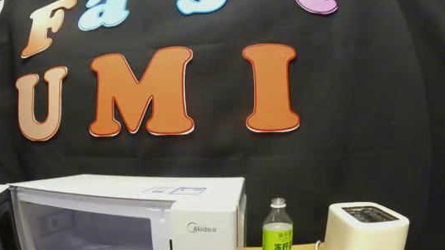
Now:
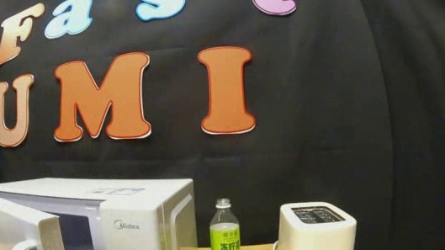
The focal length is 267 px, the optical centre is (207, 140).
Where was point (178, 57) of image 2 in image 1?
[221, 53]
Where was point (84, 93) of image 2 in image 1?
[123, 86]
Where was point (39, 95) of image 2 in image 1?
[73, 88]
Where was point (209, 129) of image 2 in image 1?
[253, 126]
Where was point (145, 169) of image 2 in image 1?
[186, 166]
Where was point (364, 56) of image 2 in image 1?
[403, 58]
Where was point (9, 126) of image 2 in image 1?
[39, 120]
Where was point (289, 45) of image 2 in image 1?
[332, 44]
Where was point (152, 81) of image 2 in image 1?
[195, 76]
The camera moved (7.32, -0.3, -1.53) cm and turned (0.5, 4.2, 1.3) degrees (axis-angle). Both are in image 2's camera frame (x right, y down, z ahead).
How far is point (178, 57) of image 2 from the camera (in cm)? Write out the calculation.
Same point in image 1: (221, 53)
Lens distortion: too large to triangulate
Depth by eye ≈ 79.9 cm
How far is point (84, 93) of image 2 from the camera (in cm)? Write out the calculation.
Same point in image 1: (123, 86)
Lens distortion: too large to triangulate
Depth by eye ≈ 81.5 cm
